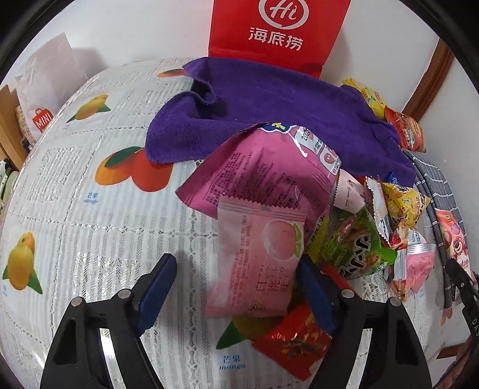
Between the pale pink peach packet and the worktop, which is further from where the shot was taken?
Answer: the worktop
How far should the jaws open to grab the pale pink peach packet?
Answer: about 46mm
